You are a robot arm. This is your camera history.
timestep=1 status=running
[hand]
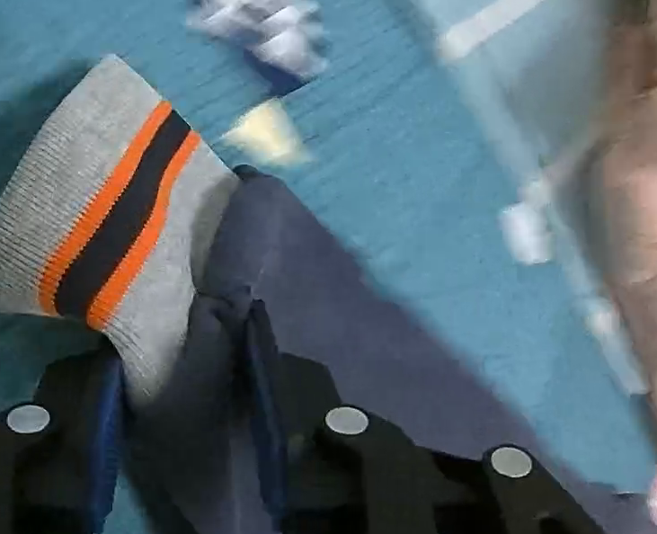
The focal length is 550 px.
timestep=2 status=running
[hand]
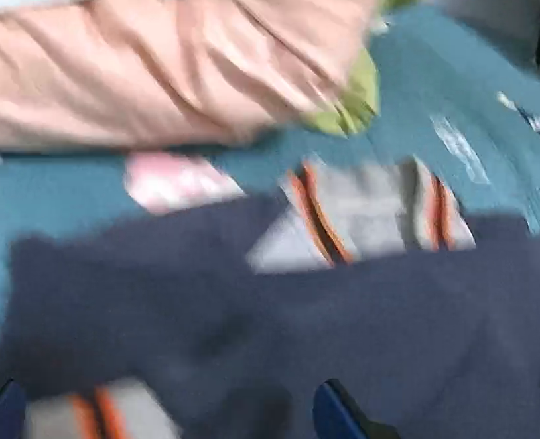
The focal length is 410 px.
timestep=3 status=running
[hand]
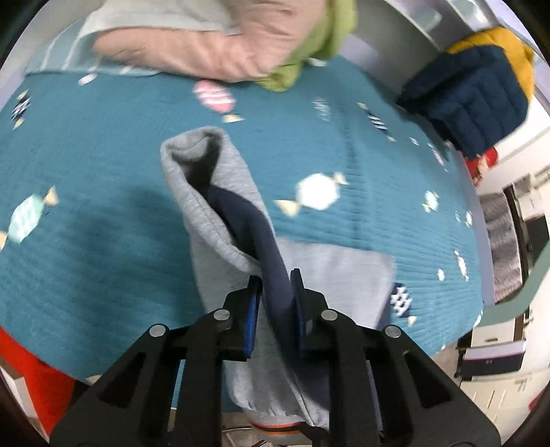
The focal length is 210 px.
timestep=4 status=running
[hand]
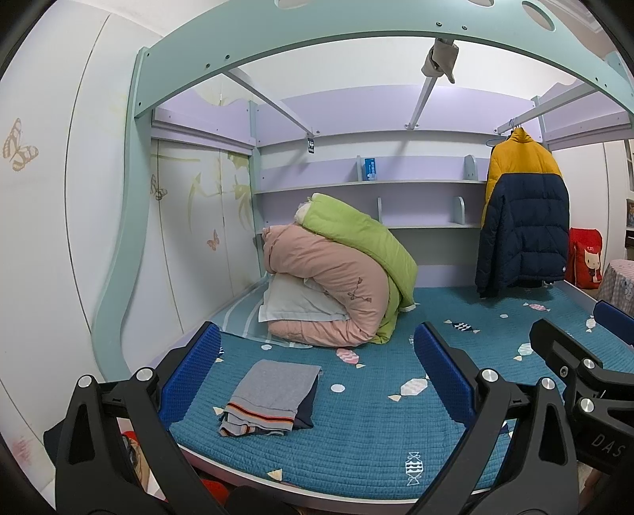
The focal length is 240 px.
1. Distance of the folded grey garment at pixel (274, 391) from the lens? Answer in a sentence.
The z-distance from the camera to the folded grey garment at pixel (274, 391) is 59.3 centimeters.
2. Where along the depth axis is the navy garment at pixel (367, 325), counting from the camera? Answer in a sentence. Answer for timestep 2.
In camera coordinates, the navy garment at pixel (367, 325) has a depth of 19.8 centimeters.
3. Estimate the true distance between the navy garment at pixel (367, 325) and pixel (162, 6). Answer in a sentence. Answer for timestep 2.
The straight-line distance between the navy garment at pixel (367, 325) and pixel (162, 6) is 20.2 centimeters.
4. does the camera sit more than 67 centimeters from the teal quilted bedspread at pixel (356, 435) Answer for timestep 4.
no
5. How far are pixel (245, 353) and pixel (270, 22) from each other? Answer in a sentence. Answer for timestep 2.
Pixel (245, 353) and pixel (270, 22) sit about 17.5 centimeters from each other.
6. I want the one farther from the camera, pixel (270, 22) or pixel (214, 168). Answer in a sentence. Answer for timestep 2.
Measured from the camera, the farther of pixel (270, 22) and pixel (214, 168) is pixel (214, 168).
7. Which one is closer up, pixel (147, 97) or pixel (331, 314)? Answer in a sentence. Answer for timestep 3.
Checking pixel (147, 97) against pixel (331, 314), the one with less depth is pixel (331, 314).
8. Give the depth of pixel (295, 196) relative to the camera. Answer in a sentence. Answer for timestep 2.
The distance from the camera to pixel (295, 196) is 25.1 centimeters.
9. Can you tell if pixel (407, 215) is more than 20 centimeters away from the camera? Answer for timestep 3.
yes
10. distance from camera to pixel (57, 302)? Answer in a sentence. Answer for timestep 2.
In camera coordinates, pixel (57, 302) has a depth of 16.9 centimeters.
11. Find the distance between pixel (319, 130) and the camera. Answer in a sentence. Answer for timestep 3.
The camera's distance to pixel (319, 130) comes out to 42.9 centimeters.
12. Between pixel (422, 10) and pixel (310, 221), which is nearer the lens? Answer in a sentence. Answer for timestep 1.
Looking at pixel (310, 221) and pixel (422, 10), what sits nearer the lens is pixel (310, 221).
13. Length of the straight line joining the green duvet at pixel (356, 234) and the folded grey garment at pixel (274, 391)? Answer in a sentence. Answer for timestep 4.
The 3D distance between the green duvet at pixel (356, 234) and the folded grey garment at pixel (274, 391) comes to 65.6 centimeters.
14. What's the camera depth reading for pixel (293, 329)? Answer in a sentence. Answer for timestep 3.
The image puts pixel (293, 329) at a depth of 8.7 centimeters.
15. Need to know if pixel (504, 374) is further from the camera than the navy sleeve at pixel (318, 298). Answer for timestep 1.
yes
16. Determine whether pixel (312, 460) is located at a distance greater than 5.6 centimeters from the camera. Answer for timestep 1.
yes
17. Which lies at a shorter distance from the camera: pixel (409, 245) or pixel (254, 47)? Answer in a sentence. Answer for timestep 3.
Comparing how far pixel (409, 245) and pixel (254, 47) are from the camera, the nearer is pixel (254, 47).
